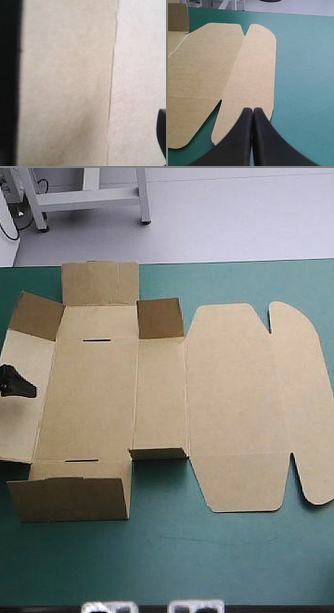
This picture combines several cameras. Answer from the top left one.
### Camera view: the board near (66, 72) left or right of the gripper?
left

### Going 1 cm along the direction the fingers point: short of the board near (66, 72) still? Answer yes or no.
yes

